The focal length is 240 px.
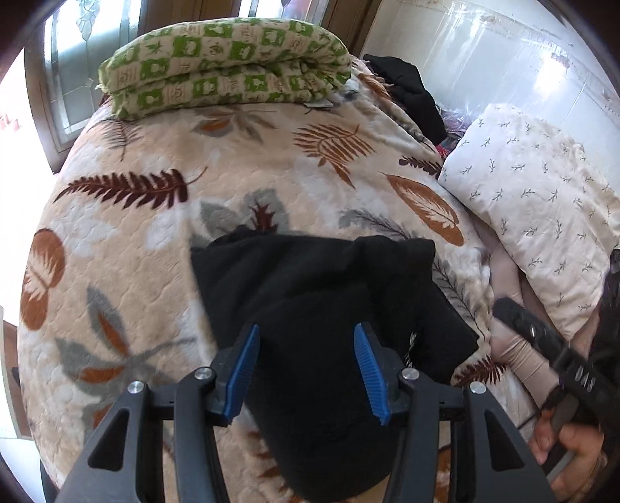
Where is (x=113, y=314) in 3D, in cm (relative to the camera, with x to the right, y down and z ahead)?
(-16.3, 4.1, 14.9)

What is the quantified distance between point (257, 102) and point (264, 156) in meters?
0.183

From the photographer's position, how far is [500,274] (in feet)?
0.983

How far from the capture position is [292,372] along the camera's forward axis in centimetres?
13.4

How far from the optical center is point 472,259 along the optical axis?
30.4 cm

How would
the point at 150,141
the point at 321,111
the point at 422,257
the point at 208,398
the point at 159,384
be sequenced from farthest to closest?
the point at 321,111
the point at 150,141
the point at 422,257
the point at 159,384
the point at 208,398

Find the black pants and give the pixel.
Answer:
(310, 310)

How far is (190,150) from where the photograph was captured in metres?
0.257

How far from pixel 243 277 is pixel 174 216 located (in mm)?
111

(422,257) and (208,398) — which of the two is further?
(422,257)

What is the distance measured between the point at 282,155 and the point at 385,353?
0.926 ft

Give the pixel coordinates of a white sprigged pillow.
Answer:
(543, 201)

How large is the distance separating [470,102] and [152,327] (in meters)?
0.824

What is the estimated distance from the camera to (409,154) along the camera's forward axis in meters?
0.397

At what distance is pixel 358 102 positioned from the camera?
1.415 feet

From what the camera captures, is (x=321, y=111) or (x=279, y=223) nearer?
(x=279, y=223)

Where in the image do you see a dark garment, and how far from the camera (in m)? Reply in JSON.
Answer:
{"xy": [411, 93], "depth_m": 0.404}

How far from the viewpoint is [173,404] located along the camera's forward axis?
0.202 feet

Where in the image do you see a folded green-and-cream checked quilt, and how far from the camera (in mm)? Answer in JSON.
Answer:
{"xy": [225, 70], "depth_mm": 291}

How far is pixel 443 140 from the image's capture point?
1.353ft

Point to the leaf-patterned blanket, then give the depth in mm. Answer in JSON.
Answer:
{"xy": [163, 232], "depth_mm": 198}

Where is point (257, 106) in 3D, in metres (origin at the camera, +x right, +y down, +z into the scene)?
(-0.088, -0.288, 0.355)
